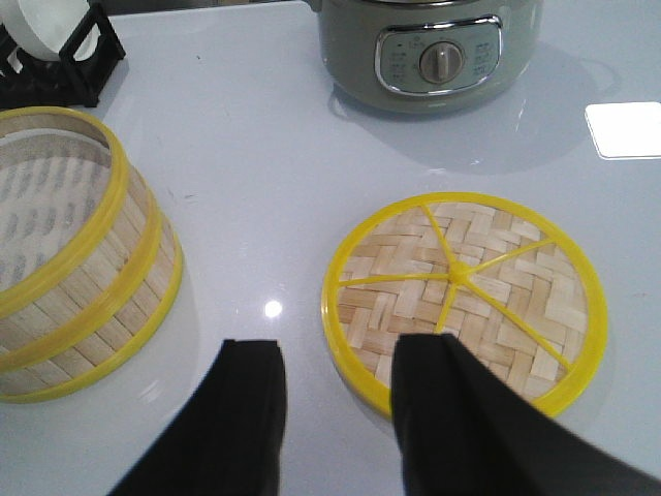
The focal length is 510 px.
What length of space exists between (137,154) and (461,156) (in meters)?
0.361

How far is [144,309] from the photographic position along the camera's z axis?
417 mm

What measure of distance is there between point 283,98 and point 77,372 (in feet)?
1.245

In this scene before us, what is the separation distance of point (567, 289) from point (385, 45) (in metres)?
0.271

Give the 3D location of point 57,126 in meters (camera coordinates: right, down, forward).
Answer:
(-0.237, -0.096, 0.450)

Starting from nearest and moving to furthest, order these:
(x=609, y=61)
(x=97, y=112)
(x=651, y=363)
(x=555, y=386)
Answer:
(x=555, y=386), (x=651, y=363), (x=609, y=61), (x=97, y=112)

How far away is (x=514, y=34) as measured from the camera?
493 millimetres

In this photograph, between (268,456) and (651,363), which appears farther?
(651,363)

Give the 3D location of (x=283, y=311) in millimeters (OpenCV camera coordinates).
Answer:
(-38, 65, 436)

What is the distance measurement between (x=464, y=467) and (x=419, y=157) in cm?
47.6

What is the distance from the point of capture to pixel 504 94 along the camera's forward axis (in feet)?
1.886

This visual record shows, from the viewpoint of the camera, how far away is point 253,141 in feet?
1.897

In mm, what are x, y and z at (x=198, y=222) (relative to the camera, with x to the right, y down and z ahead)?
(-129, -13, 511)

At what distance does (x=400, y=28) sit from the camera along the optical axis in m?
0.469

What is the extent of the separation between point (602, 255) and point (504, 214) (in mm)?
87

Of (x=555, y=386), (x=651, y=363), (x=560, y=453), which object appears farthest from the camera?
(x=651, y=363)

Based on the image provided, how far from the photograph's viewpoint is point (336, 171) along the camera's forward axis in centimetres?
53.4

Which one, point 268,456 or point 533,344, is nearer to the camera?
point 268,456

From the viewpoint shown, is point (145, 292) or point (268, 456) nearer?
point (268, 456)

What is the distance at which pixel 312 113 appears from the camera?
1.954 ft

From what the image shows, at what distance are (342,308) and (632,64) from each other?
451 millimetres

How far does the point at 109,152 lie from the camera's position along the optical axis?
0.430 m

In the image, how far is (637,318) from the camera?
39.6 cm
